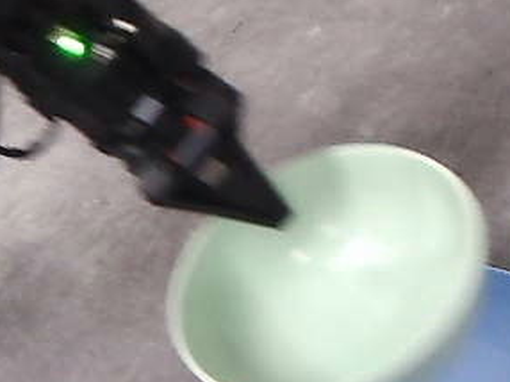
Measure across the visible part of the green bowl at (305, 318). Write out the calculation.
True span ≈ 13.6 cm
Edge pixels: (203, 381), (466, 185)
Span in pixels = √((466 - 203)² + (381 - 185)²) = 328 px
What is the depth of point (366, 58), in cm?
60.3
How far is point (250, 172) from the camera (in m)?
0.351
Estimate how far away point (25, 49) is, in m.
0.314
